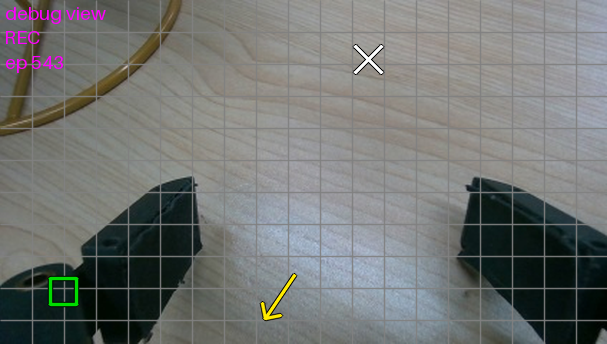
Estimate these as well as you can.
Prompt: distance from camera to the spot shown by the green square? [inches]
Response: 2.1 inches

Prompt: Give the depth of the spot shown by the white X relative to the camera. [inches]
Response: 5.5 inches

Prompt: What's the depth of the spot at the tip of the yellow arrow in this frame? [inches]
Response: 3.7 inches

